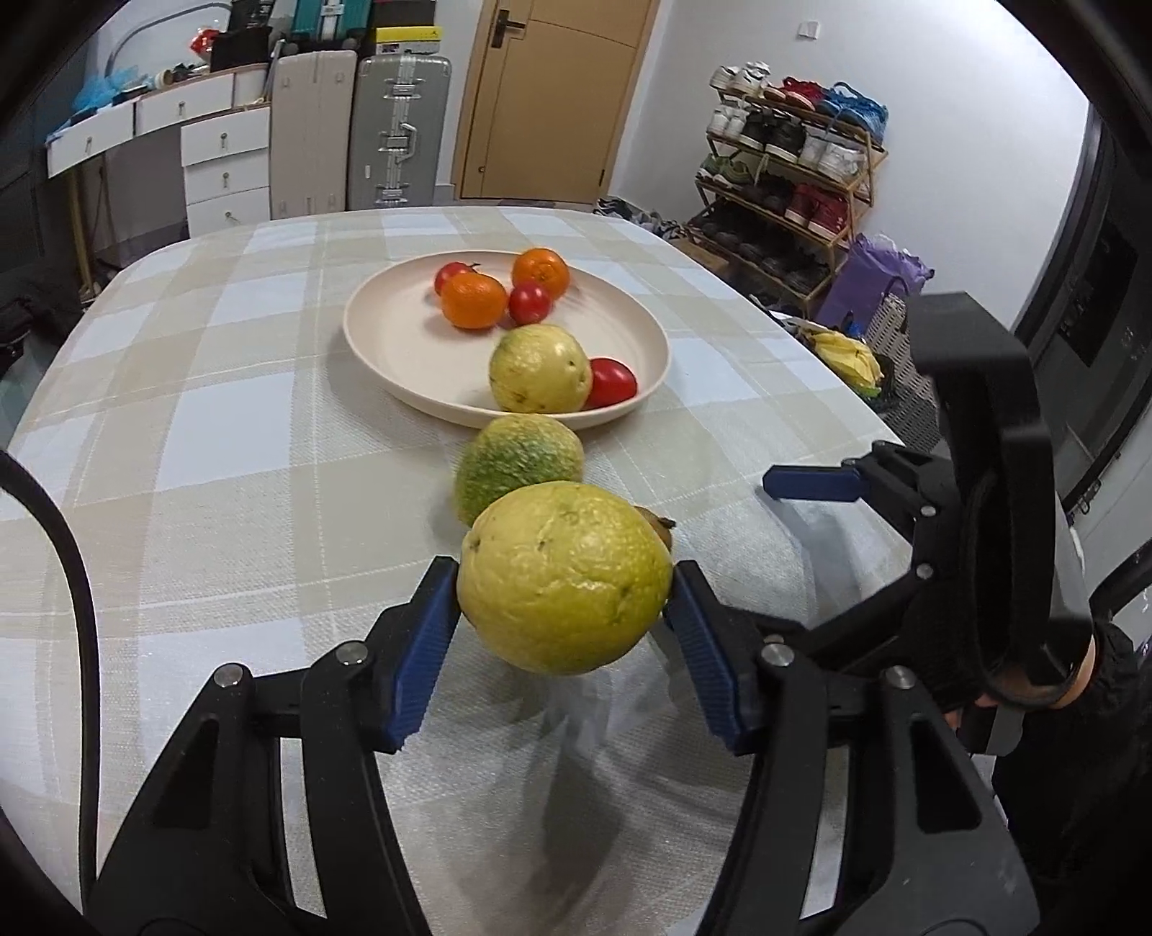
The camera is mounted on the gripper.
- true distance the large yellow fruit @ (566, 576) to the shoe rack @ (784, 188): 1823 mm.
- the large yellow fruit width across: 51 mm.
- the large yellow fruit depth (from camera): 90 mm.
